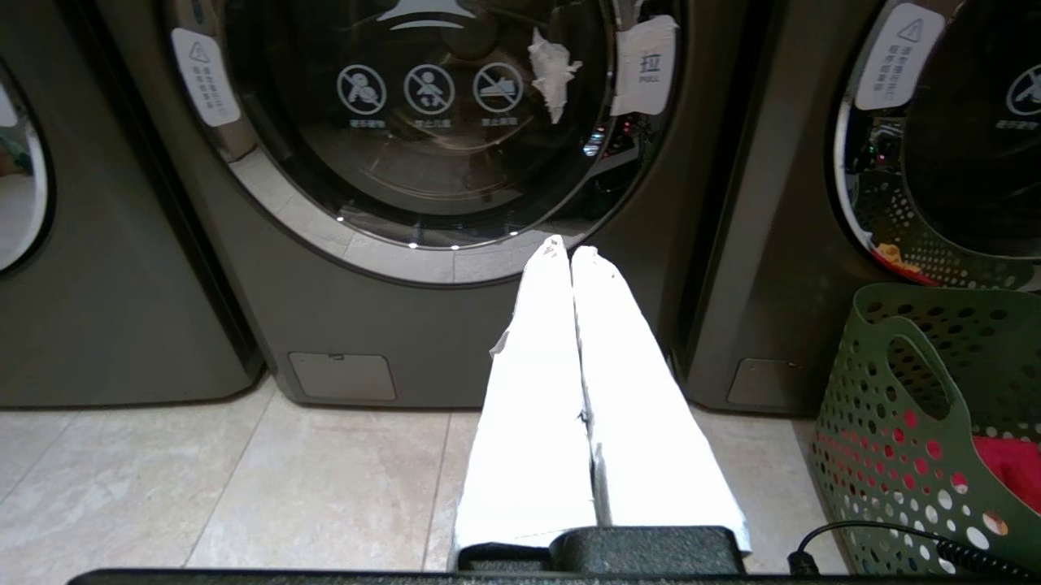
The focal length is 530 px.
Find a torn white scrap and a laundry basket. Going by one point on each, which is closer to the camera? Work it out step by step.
Torn white scrap: at (641, 88), depth ≈ 57.2 cm
Laundry basket: at (880, 457), depth ≈ 63.4 cm
Comparison: 57.2 < 63.4
Answer: torn white scrap
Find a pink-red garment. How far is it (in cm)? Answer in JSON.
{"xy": [1010, 456], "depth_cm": 67.4}
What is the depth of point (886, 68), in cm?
52.8
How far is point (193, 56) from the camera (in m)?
0.540
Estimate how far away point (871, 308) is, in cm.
71.1
